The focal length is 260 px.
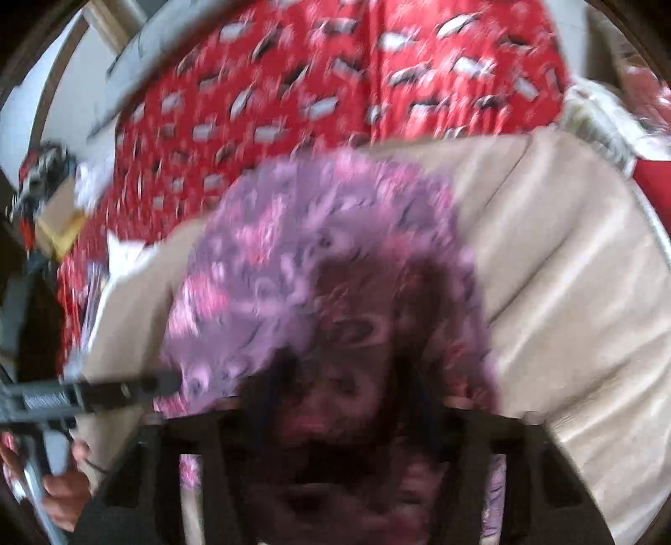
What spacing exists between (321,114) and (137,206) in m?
0.458

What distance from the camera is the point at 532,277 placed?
12.9cm

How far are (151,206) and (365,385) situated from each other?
564mm

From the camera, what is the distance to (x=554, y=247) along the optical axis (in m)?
0.128

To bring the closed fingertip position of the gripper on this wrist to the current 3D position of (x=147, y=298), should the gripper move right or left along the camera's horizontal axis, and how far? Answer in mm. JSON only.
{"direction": "left", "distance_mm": 271}

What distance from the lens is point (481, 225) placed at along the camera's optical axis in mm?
164

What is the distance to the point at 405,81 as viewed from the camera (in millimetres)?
227

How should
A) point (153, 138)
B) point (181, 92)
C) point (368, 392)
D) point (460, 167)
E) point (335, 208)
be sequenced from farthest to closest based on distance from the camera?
1. point (153, 138)
2. point (181, 92)
3. point (460, 167)
4. point (335, 208)
5. point (368, 392)

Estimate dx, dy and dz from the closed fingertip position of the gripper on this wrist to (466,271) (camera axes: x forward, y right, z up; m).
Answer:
(0.016, 0.077, 0.046)

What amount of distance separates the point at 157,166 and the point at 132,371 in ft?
1.159

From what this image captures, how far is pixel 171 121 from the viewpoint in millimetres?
276

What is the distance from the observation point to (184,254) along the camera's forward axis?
0.298 m

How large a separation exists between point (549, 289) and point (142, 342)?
0.401m

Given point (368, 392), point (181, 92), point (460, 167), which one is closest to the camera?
point (368, 392)

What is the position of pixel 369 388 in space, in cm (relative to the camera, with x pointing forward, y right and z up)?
(11.8, 1.4, -5.0)

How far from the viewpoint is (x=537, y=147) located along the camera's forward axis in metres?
0.167

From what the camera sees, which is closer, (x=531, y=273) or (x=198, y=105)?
(x=531, y=273)

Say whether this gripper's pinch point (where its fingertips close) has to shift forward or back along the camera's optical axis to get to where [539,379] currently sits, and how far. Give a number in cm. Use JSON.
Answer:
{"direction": "back", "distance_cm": 2.8}

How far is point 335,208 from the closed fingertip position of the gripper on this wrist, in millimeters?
99

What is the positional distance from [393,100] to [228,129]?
231 millimetres

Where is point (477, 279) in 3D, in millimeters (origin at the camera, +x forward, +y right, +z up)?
(145, 86, 4)

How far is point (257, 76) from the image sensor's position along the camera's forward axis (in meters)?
0.231

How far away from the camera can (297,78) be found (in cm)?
23.6

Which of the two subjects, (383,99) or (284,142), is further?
(284,142)

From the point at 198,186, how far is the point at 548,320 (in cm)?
50.5

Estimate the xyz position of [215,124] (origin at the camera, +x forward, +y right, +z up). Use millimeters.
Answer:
(289, -182, 235)

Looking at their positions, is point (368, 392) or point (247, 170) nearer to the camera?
point (368, 392)
